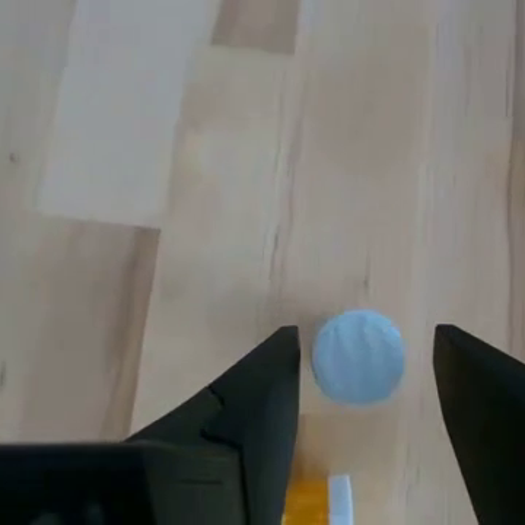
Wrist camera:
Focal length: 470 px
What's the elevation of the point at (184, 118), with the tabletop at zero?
0.0 cm
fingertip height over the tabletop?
5.4 cm
